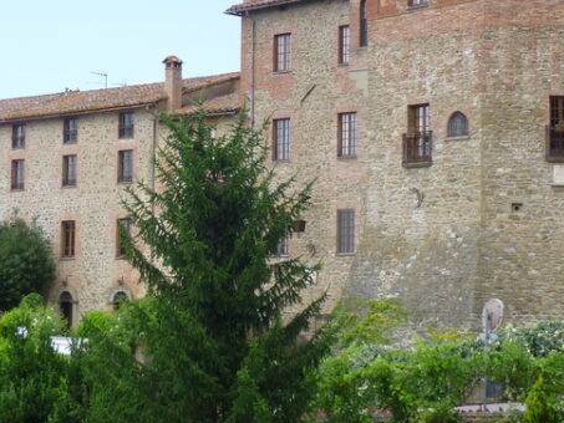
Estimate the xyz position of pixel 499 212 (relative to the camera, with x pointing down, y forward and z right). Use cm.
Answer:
(2, 2770, 482)

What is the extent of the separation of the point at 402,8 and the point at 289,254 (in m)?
8.92

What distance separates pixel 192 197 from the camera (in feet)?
50.2

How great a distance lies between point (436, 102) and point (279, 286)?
562 inches

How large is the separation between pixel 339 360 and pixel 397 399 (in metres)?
1.42

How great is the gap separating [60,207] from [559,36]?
69.3 ft

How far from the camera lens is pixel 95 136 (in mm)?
42653

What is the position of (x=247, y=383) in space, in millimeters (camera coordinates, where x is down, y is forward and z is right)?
(1989, 14350, -402)

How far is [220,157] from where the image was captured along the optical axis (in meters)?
15.5

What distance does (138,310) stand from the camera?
15353 millimetres

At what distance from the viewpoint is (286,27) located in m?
36.4

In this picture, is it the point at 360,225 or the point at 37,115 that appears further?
the point at 37,115

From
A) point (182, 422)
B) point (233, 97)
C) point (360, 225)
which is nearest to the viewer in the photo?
point (182, 422)

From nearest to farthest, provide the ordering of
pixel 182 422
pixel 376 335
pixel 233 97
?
pixel 182 422 < pixel 376 335 < pixel 233 97

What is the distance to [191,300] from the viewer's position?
15.0 meters

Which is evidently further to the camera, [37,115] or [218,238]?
[37,115]

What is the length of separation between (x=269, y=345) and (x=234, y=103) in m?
24.3

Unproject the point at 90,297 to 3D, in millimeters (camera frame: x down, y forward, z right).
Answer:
(2934, 42102, -6502)

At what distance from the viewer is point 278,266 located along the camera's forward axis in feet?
51.1

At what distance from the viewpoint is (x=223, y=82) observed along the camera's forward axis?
137 ft

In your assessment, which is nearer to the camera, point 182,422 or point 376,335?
point 182,422

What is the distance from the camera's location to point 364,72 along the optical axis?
3406 centimetres

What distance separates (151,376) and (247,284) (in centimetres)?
160
